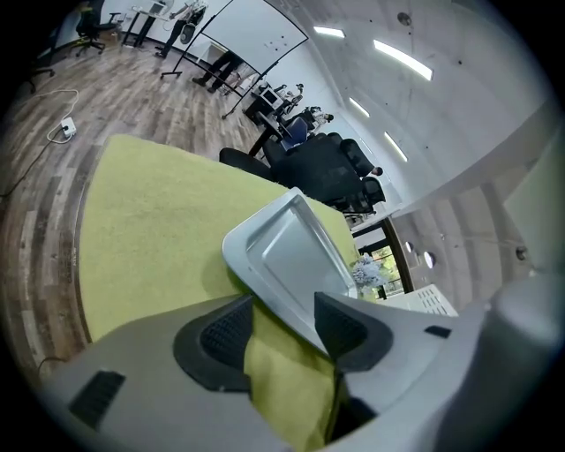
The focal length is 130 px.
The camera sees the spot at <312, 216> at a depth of 27.1 cm.
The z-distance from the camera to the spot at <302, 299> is 16.9 cm.
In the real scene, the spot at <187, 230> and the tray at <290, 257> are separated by 13.5 cm, point to point.
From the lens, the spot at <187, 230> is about 9.5 cm away.
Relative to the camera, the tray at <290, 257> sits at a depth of 18.8 cm.
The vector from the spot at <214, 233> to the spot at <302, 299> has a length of 13.9 cm.
